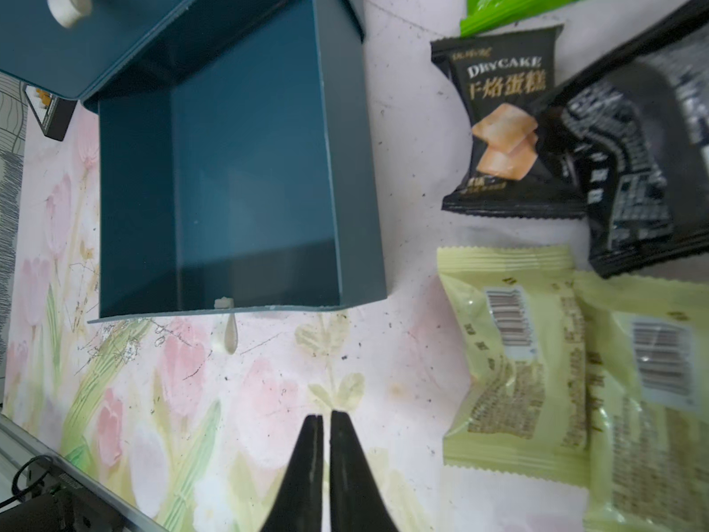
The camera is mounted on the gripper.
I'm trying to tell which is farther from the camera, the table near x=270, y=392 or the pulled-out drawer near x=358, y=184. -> It would be the table.
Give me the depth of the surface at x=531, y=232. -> Maybe 14.3 cm.
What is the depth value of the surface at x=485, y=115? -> The depth is 12.8 cm.
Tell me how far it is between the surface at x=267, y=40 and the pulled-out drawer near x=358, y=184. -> Close to 15.1 cm.
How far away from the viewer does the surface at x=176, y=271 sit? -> Close to 23.6 cm.
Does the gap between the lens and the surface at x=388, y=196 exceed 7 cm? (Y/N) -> Y
